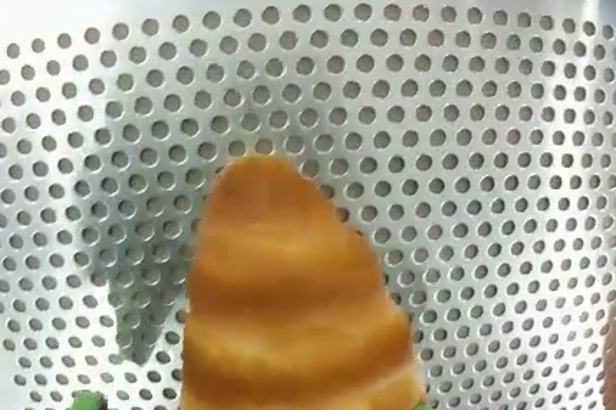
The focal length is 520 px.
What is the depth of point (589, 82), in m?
0.130
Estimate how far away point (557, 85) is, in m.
0.132
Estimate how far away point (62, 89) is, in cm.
13.2
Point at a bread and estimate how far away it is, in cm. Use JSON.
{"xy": [300, 394], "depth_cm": 11.9}
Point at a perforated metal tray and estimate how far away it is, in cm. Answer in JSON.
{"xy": [488, 83], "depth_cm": 13.3}
